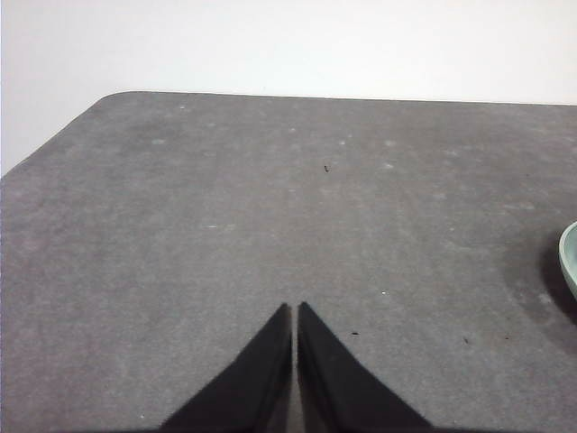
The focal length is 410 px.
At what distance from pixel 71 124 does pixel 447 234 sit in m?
0.49

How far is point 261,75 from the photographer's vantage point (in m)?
0.67

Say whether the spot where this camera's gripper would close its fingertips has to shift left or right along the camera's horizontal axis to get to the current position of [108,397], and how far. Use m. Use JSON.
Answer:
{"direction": "left", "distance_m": 0.102}

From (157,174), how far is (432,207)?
28.8 centimetres

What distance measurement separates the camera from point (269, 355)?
9.0 centimetres

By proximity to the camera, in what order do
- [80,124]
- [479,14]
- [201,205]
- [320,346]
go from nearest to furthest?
[320,346] < [201,205] < [80,124] < [479,14]

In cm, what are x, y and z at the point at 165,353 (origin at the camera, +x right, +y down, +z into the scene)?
(-7.9, 8.3, 24.9)

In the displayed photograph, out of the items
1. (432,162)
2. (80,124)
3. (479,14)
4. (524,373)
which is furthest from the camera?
(479,14)

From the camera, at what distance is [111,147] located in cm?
49.1

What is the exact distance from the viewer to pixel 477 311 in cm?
29.1

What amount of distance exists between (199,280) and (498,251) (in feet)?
0.82

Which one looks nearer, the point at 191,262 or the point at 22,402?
the point at 22,402

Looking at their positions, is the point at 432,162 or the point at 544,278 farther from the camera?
the point at 432,162

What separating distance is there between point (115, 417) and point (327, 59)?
1.921 feet

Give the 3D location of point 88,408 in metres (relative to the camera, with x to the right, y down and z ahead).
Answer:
(-0.110, 0.102, 0.218)

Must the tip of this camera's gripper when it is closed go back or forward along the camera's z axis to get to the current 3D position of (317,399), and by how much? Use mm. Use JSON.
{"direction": "back", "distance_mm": 39}

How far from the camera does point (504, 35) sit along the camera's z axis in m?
0.65

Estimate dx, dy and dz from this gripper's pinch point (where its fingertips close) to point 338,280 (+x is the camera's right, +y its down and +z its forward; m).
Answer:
(0.032, 0.018, 0.188)

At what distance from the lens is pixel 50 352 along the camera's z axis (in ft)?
0.81

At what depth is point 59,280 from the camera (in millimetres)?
298

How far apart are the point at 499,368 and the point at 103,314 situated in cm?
25.4

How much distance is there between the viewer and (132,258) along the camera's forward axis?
12.66 inches

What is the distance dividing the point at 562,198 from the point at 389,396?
45.3 centimetres

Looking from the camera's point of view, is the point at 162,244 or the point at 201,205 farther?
the point at 201,205

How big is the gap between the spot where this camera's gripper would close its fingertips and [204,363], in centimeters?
14.5

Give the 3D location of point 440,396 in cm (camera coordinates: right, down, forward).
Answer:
(8.2, 10.2, 23.3)

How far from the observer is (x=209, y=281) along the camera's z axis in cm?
30.4
